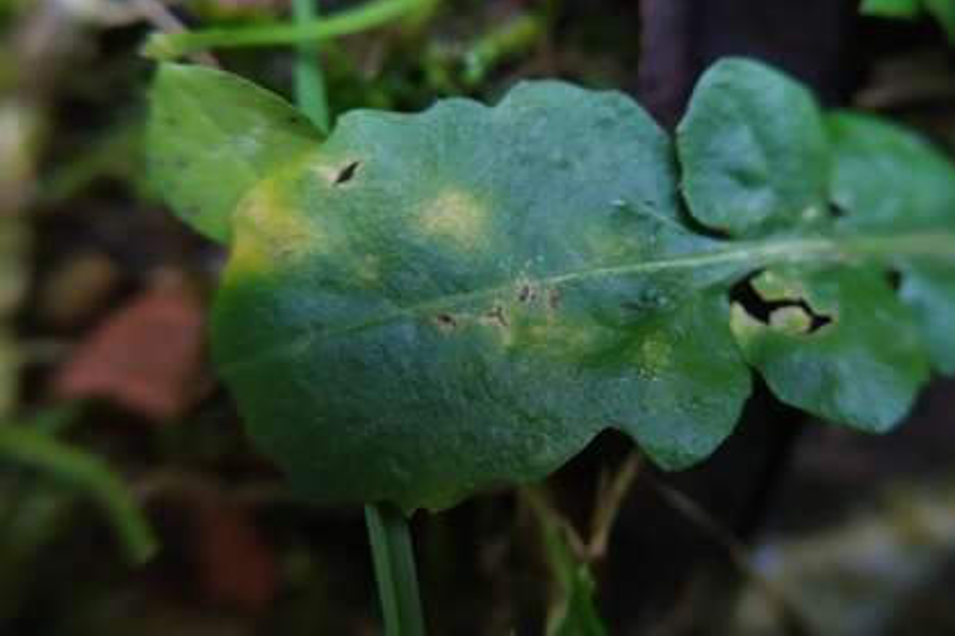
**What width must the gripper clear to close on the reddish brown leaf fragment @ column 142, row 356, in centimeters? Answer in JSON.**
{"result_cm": 1.0}

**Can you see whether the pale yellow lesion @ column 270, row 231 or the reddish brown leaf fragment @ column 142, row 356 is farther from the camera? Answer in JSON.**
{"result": "reddish brown leaf fragment"}

